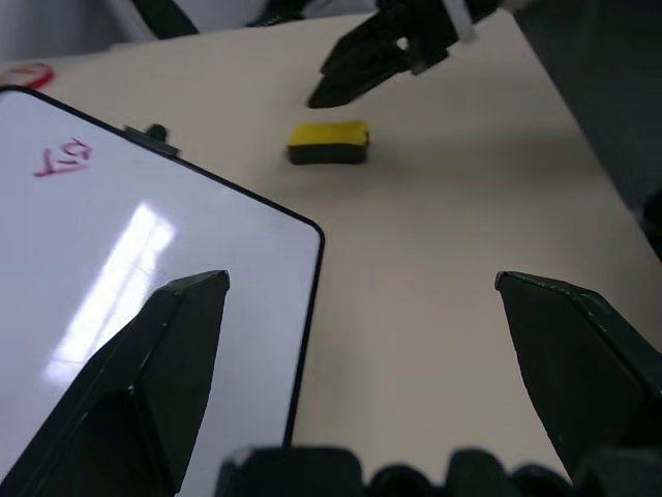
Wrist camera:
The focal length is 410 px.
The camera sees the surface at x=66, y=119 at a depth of 21.6 cm.
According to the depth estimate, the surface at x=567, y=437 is 7.4 cm from the camera.
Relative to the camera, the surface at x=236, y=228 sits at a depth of 22.8 cm.
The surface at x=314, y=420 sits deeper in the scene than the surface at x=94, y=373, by 13.4 cm.
